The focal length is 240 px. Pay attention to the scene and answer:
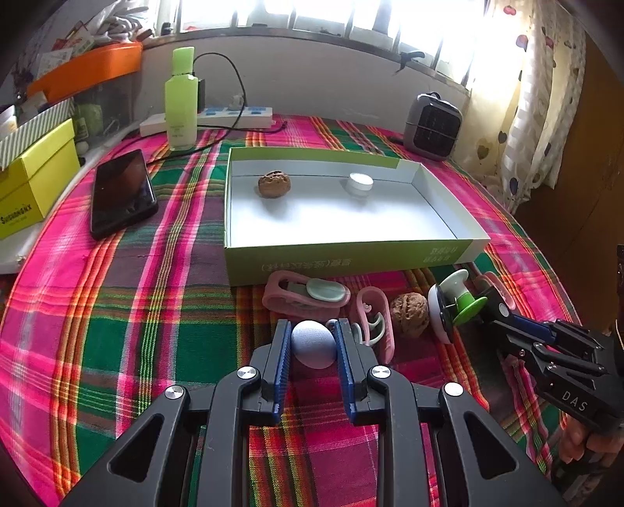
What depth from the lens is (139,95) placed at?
0.37 meters

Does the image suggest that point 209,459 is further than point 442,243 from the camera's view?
No

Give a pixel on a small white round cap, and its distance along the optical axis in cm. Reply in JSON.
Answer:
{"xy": [359, 182], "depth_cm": 23.5}

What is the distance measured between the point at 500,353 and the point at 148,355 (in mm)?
260

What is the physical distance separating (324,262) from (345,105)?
1.865 feet

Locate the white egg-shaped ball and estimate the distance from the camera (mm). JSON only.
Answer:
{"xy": [314, 343], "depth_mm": 107}

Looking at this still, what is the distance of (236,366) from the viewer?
0.12 metres

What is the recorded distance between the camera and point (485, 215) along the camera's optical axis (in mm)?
310

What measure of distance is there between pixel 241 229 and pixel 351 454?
174mm

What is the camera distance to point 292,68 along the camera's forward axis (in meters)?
0.43

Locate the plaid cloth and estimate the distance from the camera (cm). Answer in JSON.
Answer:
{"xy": [155, 312], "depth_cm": 12.9}

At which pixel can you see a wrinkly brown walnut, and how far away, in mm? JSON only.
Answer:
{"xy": [410, 312], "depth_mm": 133}

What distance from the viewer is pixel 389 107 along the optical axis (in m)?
0.54

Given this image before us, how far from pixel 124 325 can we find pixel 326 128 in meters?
0.46

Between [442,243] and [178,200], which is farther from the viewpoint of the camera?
[178,200]

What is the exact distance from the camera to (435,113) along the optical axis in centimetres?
35.2

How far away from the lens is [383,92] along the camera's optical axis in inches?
19.96

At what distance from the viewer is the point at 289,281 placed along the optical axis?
0.465 ft

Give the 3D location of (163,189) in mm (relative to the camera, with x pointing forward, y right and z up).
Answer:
(211, -157, 80)

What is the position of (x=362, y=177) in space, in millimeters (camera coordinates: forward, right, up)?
(244, 55, 95)

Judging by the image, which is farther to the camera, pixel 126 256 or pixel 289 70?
pixel 289 70
